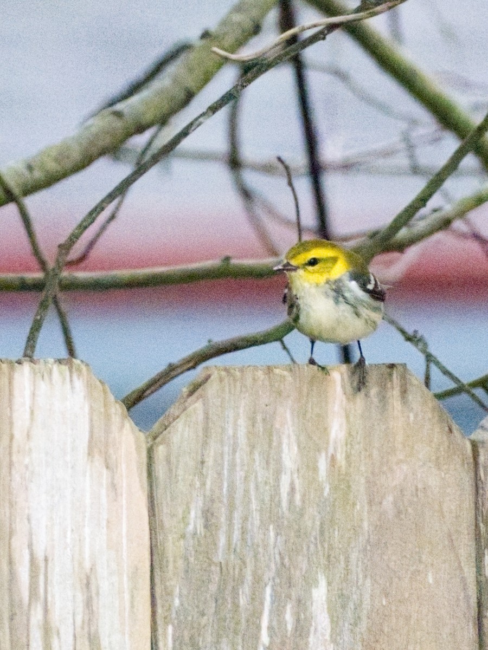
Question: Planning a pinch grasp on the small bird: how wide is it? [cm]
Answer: ~4.1 centimeters.

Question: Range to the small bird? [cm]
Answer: ~65.8 centimeters.

